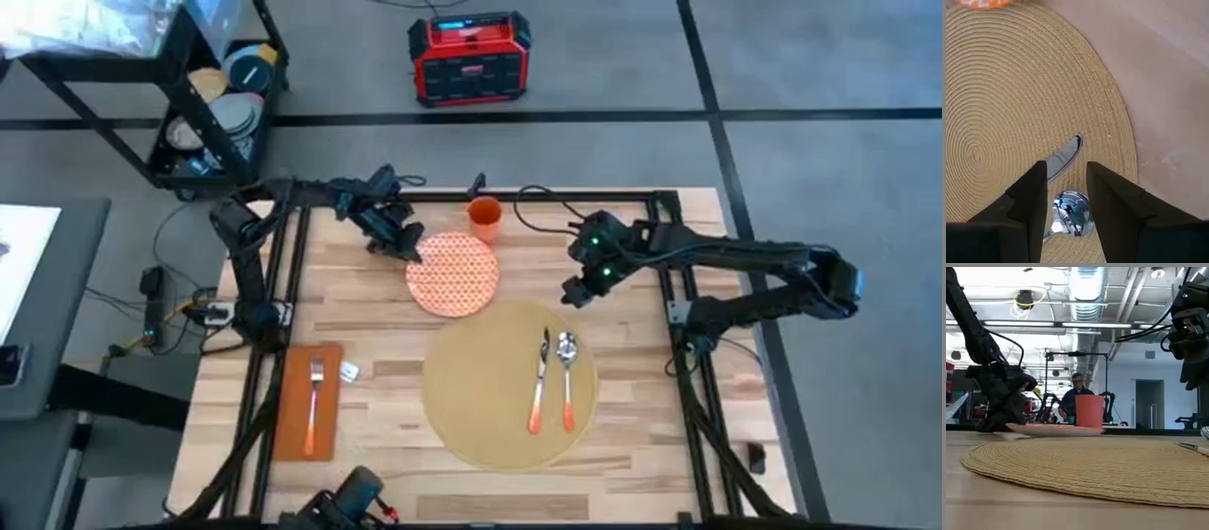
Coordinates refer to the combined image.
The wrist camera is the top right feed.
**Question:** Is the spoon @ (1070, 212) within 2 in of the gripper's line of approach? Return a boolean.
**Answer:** false

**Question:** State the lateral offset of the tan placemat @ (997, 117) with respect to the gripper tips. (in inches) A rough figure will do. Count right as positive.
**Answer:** -3

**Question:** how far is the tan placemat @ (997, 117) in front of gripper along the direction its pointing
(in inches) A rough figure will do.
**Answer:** 6

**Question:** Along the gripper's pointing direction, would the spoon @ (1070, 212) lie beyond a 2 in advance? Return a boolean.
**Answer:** true

